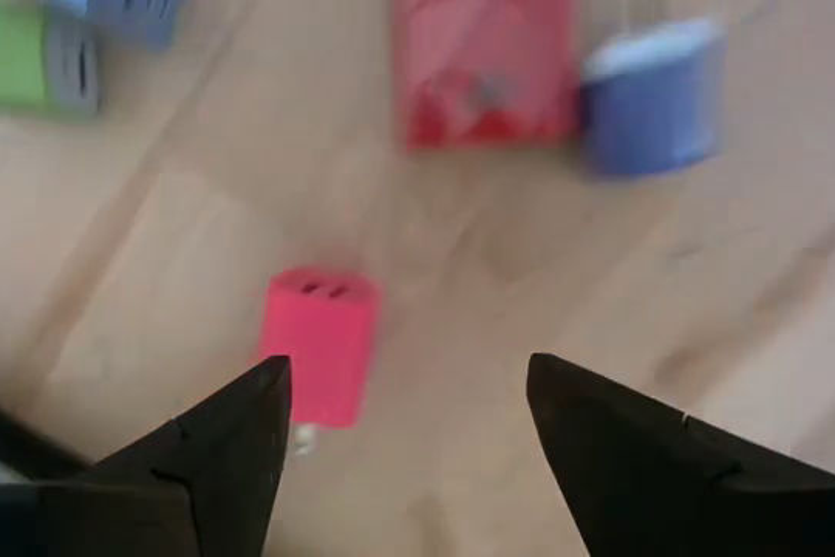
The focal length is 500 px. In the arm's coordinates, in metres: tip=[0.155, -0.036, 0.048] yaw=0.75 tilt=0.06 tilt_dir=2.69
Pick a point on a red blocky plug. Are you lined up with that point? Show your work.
Red blocky plug: at (320, 314)
Spot straight below the gripper: (395, 283)
Error right in the image ≈ -0.023 m
Error up in the image ≈ -0.001 m
Image right, in the arm's axes = (cos(yaw), sin(yaw)) = (cos(0.75), sin(0.75)) = (0.732, 0.682)
Image up, in the arm's axes = (-sin(yaw), cos(yaw)) = (-0.682, 0.732)
Move = error right × image right + error up × image up = -0.023 × (0.732, 0.682) + (-0.001) × (-0.682, 0.732) = (-0.016, -0.016) m
Goal = tip + move = (0.155, -0.036) + (-0.016, -0.016) = (0.139, -0.052) m
Length of the move = √((-0.016)² + (-0.016)²) = 0.023 m
Lined up (within 0.02 m)? 0.023 ≥ 0.02, so no
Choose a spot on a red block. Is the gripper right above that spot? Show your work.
Red block: at (486, 61)
Spot straight below the gripper: (395, 283)
Error right in the image ≈ 0.022 m
Error up in the image ≈ 0.068 m
Image right, in the arm's axes = (cos(yaw), sin(yaw)) = (cos(0.75), sin(0.75)) = (0.732, 0.682)
Image up, in the arm's axes = (-sin(yaw), cos(yaw)) = (-0.682, 0.732)
Move = error right × image right + error up × image up = 0.022 × (0.732, 0.682) + 0.068 × (-0.682, 0.732) = (-0.030, 0.065) m
Goal = tip + move = (0.155, -0.036) + (-0.030, 0.065) = (0.125, 0.029) m
Length of the move = √((-0.030)² + 0.065²) = 0.072 m
Lined up (within 0.02 m)? 0.072 ≥ 0.02, so no
